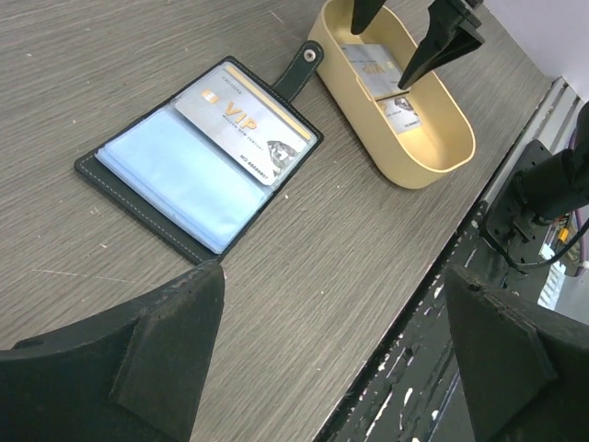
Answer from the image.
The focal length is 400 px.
### in the photo, which way should the gripper shift sideways to get in line with the card holder at pixel 129,169?
A. left B. right
A

### Which sideways direction, as seen in the image, moves the gripper away from the tan tray at pixel 398,151?
A. right B. left
B

### From the gripper, is the grey-white credit card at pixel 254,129 toward the left or right edge of the image?
A. left B. right
A

